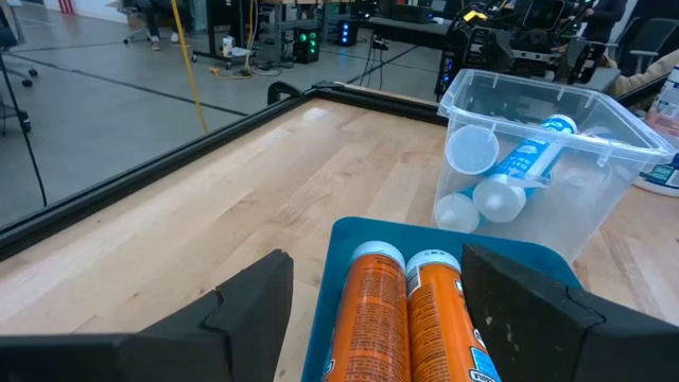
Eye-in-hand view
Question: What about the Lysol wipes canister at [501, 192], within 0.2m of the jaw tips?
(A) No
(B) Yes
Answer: A

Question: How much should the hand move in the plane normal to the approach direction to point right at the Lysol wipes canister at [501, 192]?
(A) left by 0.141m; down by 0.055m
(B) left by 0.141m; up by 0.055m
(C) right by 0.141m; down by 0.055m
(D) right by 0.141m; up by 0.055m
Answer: C

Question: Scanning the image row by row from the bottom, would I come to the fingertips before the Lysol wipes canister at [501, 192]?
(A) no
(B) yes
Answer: B

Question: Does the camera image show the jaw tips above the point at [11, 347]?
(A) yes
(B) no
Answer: A

